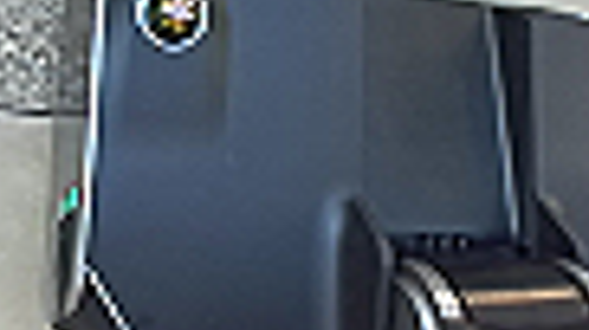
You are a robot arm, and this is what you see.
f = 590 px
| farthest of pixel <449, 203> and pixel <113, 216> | Pixel <449, 203>. |
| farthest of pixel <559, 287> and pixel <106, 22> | Pixel <559, 287>. |
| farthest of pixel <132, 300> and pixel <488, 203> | Pixel <488, 203>. |
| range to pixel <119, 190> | 45 centimeters. |
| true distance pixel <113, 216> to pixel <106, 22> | 15 centimeters. |
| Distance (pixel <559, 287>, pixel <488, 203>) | 13 centimeters. |
